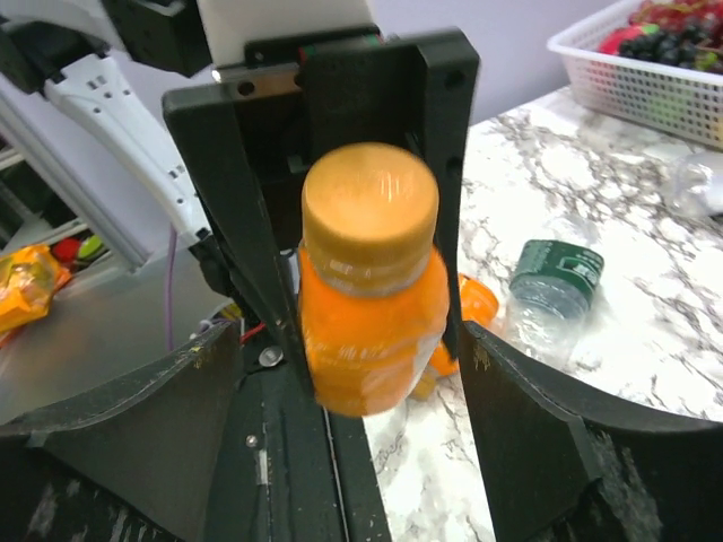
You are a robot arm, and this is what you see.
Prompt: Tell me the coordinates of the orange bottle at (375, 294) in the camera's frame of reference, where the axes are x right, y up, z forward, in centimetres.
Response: (0.3, -0.6, 13.7)

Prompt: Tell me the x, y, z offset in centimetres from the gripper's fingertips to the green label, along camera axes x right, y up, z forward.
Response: (19.8, 2.8, 25.6)

